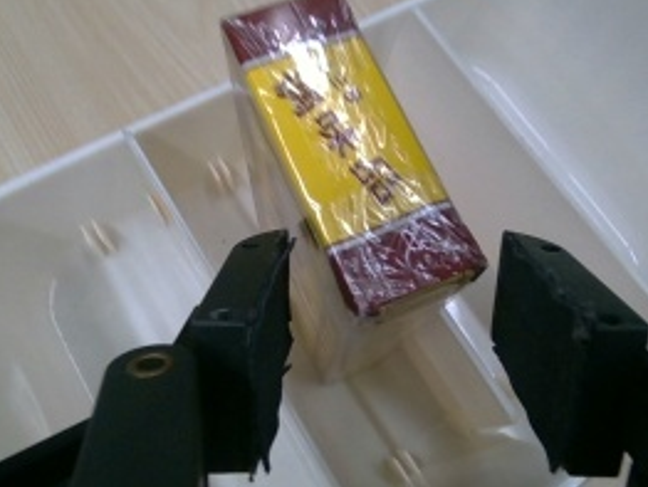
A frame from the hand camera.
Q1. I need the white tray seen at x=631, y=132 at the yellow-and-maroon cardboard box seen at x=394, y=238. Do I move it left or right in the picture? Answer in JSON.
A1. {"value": "left"}

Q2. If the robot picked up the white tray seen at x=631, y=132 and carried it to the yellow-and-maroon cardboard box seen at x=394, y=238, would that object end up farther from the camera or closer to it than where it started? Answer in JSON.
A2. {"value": "closer"}

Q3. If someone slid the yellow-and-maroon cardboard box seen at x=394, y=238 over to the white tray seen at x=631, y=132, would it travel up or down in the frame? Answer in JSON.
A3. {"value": "up"}

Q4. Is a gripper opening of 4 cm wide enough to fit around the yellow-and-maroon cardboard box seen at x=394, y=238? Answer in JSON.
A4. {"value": true}

